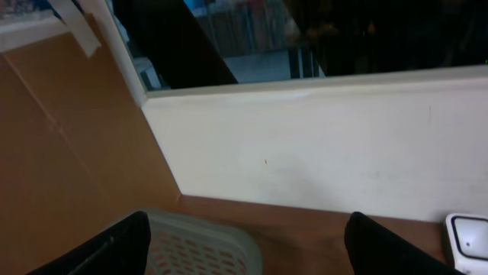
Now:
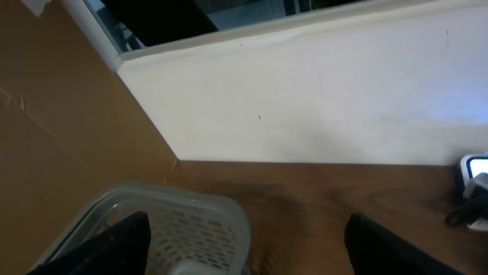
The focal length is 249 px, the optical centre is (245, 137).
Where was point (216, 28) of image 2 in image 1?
[236, 81]
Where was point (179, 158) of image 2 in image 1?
[182, 193]
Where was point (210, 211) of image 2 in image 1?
[224, 241]
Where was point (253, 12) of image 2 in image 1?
[270, 73]
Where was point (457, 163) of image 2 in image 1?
[442, 220]
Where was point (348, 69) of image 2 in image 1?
[347, 128]
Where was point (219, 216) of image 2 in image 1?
[231, 247]
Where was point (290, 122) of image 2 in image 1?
[292, 168]
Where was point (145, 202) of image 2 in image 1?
[160, 229]
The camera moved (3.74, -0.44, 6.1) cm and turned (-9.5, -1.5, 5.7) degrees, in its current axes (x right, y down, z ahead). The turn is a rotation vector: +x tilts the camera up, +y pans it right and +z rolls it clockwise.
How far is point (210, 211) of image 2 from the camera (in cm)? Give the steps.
In image 1: (224, 241)
Lens distortion: small
Without the rotation = (224, 241) rotated by (9.5, 1.5, -5.7) degrees = (239, 196)
Parallax in x = 239 - 210 = 29 px
Pixels from centre = 239 - 245 = -6 px
Depth = (focal length × move right - pixels from centre × move ahead) / parallax = (249 × 3.74 - (-6) × 6.1) / 29 = (931.26 - (-36.6)) / 29 = 967.86 / 29 = 33.4 cm
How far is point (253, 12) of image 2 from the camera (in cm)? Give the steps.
In image 1: (270, 73)
Lens distortion: small
Without the rotation = (270, 73) rotated by (9.5, 1.5, -5.7) degrees = (269, 24)
Parallax in x = 269 - 253 = 16 px
Pixels from centre = 269 - 245 = 24 px
Depth = (focal length × move right - pixels from centre × move ahead) / parallax = (249 × 3.74 - 24 × 6.1) / 16 = (931.26 - 146.4) / 16 = 784.86 / 16 = 49.1 cm
